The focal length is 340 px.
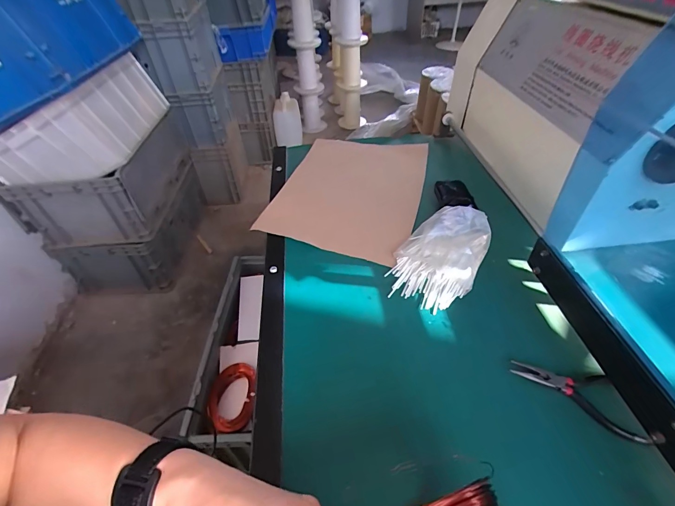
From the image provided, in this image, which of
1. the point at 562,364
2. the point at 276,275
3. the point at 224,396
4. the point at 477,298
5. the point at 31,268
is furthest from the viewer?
the point at 31,268

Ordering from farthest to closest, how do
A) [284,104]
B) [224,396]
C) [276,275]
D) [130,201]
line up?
[284,104], [130,201], [224,396], [276,275]

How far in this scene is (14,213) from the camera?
3.855 ft

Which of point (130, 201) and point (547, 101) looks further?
point (130, 201)

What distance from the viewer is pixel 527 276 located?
46.8cm

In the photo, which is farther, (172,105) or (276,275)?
(172,105)

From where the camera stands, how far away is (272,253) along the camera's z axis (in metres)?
0.500

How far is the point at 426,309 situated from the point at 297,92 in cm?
245.5

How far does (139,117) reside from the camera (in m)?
1.277

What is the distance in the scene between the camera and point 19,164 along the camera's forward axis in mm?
1088

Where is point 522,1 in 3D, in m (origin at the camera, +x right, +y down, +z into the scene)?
(0.339, -0.461, 0.619)

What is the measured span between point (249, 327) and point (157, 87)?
42.49 inches

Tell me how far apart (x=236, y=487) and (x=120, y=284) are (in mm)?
1529

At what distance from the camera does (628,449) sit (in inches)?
12.12

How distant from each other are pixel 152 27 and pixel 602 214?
59.95 inches

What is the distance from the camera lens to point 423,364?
38.3cm

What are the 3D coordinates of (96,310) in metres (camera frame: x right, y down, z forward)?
(-1.036, 0.248, 1.448)

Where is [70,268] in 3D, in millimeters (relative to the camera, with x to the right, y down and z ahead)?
(-1110, 65, 1403)

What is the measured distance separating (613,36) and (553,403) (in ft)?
1.522

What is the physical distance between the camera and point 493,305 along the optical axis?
42.8cm

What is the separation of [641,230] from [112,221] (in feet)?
4.815

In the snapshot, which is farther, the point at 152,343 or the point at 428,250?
the point at 152,343

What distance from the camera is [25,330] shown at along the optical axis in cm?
129.7
